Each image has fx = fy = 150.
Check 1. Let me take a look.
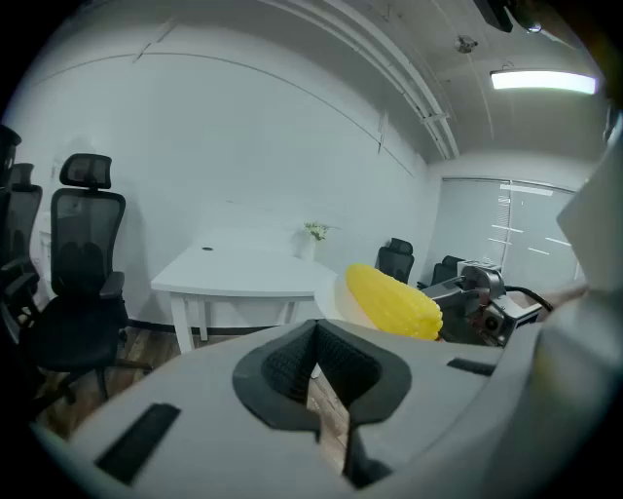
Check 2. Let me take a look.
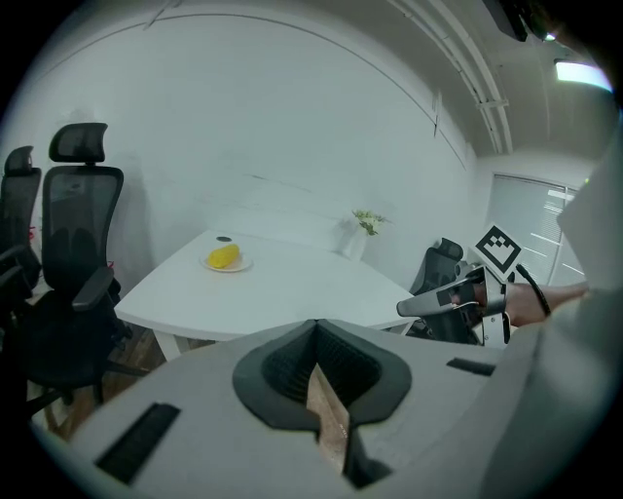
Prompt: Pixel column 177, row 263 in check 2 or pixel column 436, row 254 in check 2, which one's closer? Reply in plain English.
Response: pixel column 177, row 263 in check 2

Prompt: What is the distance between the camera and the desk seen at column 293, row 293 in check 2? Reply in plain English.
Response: 38.2 centimeters from the camera.

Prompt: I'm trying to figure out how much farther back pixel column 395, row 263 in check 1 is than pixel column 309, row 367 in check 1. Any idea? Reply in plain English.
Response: Estimated 171.6 centimeters.

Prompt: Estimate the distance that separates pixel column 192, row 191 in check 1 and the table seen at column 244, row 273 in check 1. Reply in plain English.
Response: About 69.8 centimeters apart.

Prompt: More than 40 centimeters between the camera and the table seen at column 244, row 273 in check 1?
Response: Yes

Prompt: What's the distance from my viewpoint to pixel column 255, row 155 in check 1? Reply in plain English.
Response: 90.3 centimeters, roughly.

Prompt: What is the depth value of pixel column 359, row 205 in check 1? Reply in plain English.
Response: It's about 145.5 centimeters away.

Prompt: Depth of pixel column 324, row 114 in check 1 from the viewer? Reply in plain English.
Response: The camera is 104.3 centimeters from pixel column 324, row 114 in check 1.

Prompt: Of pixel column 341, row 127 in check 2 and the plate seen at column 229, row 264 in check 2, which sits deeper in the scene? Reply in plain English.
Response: I think pixel column 341, row 127 in check 2.

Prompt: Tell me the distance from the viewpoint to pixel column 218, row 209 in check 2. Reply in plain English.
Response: I'd estimate 66.7 centimeters.

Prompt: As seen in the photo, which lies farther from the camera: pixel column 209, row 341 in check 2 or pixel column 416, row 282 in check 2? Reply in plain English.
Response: Pixel column 416, row 282 in check 2 is the more distant one.

